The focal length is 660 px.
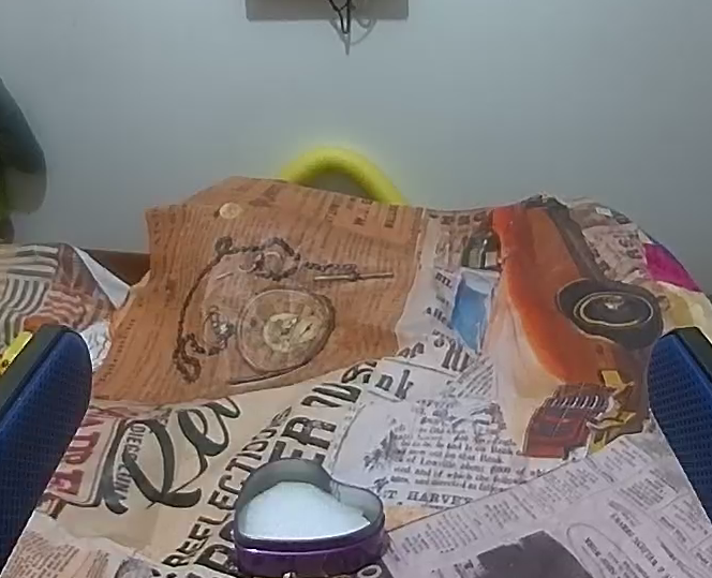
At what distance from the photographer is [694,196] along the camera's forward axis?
1611 mm

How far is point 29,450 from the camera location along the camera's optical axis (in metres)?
0.093

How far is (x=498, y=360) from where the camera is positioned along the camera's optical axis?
734mm

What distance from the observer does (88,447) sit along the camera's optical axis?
535mm

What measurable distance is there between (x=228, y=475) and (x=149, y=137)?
4.714 feet

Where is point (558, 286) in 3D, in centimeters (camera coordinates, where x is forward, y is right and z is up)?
(90.2, 28.1, -0.3)

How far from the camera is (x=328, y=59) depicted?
1593 mm

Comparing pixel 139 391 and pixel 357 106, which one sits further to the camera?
pixel 357 106

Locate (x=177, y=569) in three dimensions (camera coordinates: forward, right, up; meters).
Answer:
(0.404, -0.116, -0.192)

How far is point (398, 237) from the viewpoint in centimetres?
103.0

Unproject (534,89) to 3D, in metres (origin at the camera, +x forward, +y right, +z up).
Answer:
(1.553, 0.447, 0.485)

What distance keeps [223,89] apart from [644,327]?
4.152ft

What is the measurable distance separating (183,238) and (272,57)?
0.863 m

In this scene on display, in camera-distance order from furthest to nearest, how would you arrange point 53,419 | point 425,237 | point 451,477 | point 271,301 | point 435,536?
point 425,237
point 271,301
point 451,477
point 435,536
point 53,419

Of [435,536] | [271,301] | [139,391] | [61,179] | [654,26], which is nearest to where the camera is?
[435,536]

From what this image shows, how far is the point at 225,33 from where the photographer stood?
159.8cm

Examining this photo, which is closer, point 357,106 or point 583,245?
point 583,245

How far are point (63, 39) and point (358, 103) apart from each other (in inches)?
34.37

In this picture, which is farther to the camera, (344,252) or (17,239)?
(17,239)

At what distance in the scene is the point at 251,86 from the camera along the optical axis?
5.409 ft

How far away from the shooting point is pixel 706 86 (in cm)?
147.8

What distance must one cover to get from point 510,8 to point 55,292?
1.217 m

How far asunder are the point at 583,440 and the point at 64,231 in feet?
5.874
